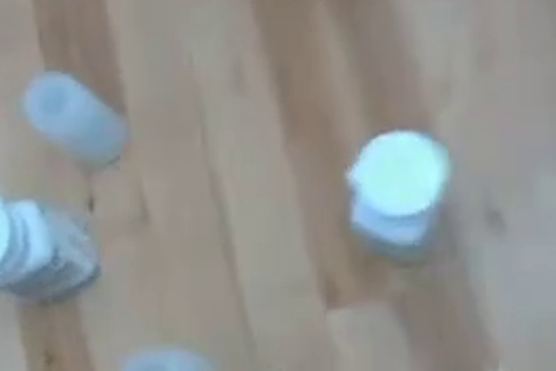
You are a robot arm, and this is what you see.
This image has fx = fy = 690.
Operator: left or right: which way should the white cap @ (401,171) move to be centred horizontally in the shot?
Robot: Left.
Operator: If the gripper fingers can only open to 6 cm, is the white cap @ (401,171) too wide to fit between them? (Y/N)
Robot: N.
